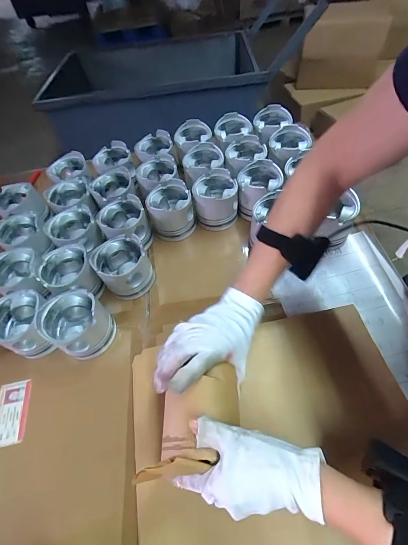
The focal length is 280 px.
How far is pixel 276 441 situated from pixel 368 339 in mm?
259

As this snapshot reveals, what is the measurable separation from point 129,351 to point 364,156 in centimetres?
44.8

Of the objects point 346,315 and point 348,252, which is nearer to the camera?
point 346,315

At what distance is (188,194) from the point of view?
1.948ft

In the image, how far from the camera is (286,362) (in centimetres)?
44.1

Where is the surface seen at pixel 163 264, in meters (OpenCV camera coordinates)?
(-0.099, -0.020, 0.684)

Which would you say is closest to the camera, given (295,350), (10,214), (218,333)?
(218,333)

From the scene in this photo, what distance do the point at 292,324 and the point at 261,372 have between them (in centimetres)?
9.4

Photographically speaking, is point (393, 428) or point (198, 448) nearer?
point (198, 448)

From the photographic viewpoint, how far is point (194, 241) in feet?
2.270

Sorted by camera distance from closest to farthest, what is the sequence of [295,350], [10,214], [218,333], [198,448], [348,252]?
[198,448] → [218,333] → [295,350] → [348,252] → [10,214]

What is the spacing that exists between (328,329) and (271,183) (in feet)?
1.029

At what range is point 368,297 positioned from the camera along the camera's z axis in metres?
0.489

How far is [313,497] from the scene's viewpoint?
0.246 m

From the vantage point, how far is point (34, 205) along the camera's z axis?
64.6cm

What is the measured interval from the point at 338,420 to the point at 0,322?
55.6 centimetres

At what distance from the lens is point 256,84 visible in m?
1.681

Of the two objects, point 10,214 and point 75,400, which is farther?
point 10,214

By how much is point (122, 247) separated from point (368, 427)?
48.0cm

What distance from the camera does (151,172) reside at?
2.222ft

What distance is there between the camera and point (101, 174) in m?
0.673

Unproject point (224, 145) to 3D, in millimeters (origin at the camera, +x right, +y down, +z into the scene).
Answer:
(49, -309, 679)

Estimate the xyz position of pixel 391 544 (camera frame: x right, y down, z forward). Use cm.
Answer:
(14.3, 20.8, 21.3)
